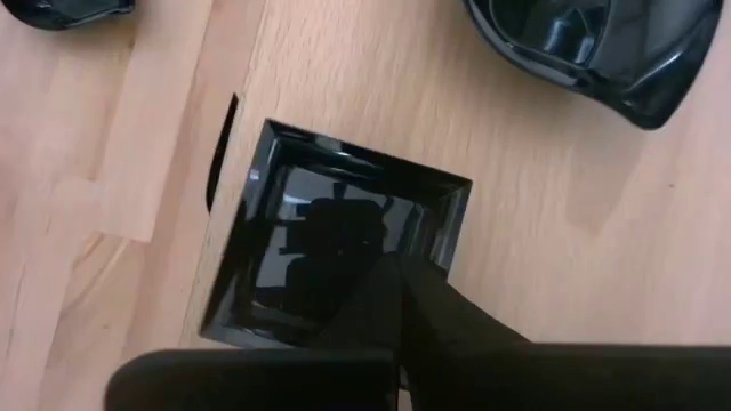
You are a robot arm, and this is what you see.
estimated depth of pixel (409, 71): 12.3 centimetres
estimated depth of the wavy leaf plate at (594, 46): 10.3 centimetres
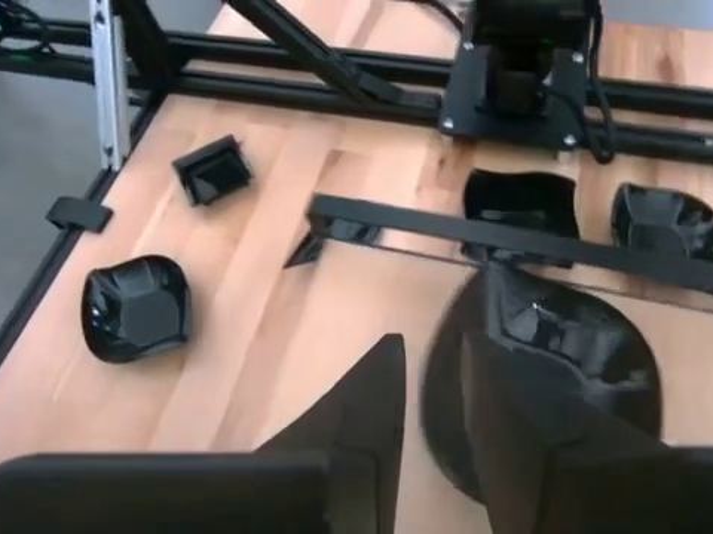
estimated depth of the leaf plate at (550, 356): 17.0 centimetres
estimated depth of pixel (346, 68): 44.0 centimetres
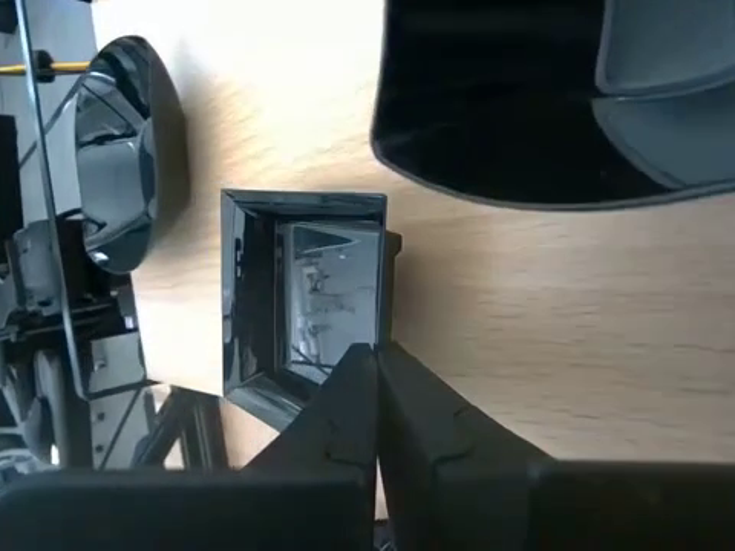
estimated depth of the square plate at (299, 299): 13.9 centimetres
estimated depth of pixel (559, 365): 9.3 centimetres
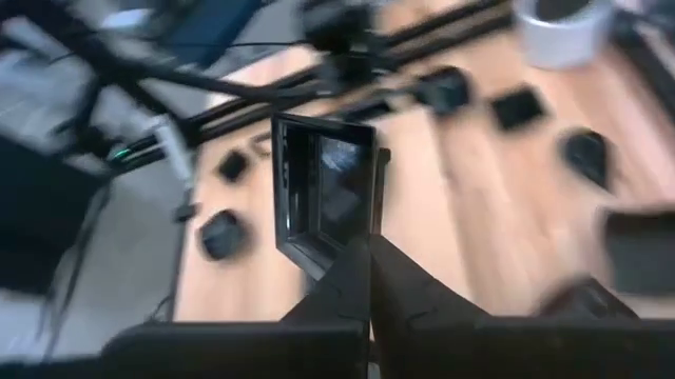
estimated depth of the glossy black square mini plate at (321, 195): 13.1 centimetres
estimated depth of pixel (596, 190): 38.5 centimetres
